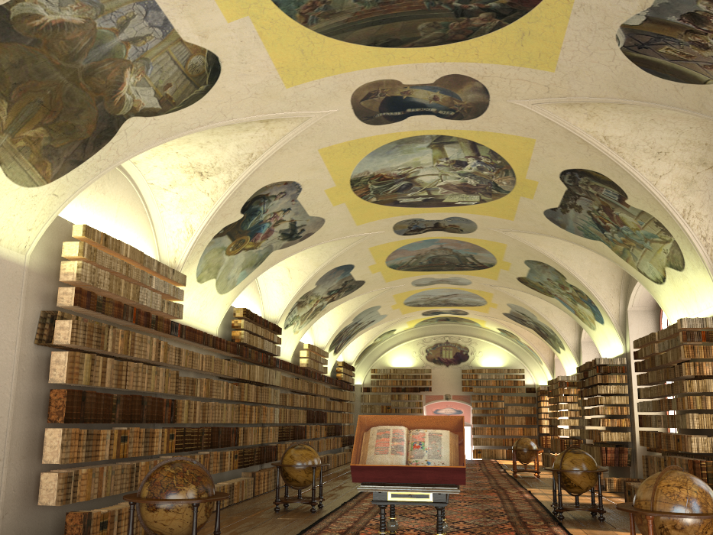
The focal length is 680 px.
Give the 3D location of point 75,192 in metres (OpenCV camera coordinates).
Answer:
(-4.19, -1.11, 10.16)

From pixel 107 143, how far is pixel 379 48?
4.30m

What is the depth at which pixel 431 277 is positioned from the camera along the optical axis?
26.5 meters

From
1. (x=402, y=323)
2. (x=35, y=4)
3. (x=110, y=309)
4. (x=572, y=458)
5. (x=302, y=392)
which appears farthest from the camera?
(x=402, y=323)

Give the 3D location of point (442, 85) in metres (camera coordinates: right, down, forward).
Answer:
(1.45, -3.07, 11.57)

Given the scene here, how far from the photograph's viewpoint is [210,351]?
16.8 metres

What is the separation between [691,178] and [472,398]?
25.9 m

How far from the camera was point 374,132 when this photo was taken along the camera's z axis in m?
13.3

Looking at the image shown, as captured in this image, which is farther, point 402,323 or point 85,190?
point 402,323

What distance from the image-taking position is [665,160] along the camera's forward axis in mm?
12145

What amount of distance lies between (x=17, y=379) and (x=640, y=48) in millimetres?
9708

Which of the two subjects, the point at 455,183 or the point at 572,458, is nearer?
the point at 572,458

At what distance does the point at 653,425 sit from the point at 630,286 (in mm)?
6557

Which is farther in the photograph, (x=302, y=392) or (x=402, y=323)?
(x=402, y=323)

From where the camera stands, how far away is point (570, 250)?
19452 millimetres

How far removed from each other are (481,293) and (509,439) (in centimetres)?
1119

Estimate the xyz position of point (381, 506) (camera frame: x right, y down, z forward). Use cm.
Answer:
(28, 266, 746)

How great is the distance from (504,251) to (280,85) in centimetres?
1207

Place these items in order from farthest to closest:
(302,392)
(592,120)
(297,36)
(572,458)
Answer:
1. (302,392)
2. (572,458)
3. (592,120)
4. (297,36)

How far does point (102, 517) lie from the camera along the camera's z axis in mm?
9629

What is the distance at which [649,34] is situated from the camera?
8796mm

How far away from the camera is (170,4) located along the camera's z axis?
847cm

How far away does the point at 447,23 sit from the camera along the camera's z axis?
9773 mm
